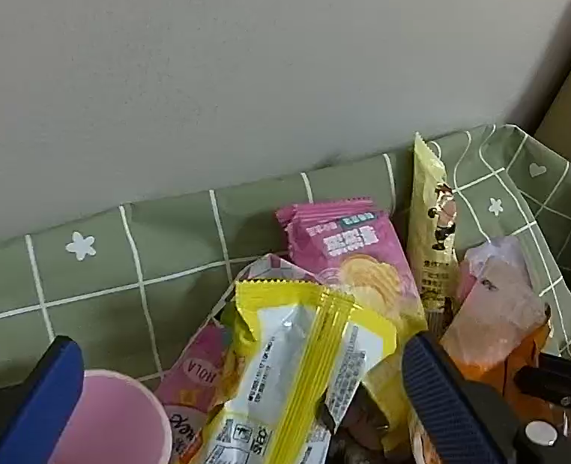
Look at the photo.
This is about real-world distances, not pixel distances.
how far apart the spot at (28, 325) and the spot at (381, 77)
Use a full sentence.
The Euclidean distance from the spot at (28, 325) to the spot at (381, 77) measures 22.1 centimetres.
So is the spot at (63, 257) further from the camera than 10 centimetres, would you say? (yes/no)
Yes
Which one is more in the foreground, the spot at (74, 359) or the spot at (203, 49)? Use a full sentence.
In the comparison between the spot at (74, 359) and the spot at (203, 49), the closer to the camera is the spot at (74, 359).
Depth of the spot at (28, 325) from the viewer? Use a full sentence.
The z-distance from the camera to the spot at (28, 325) is 18.5 centimetres.
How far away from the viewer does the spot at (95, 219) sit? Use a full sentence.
From the viewpoint of this photo, the spot at (95, 219) is 20.8 centimetres away.
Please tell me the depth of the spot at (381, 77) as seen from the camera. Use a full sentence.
The z-distance from the camera to the spot at (381, 77) is 23.9 centimetres.
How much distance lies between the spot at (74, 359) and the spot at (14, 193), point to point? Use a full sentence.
Measured point to point, the spot at (74, 359) and the spot at (14, 193) are 11.0 centimetres apart.
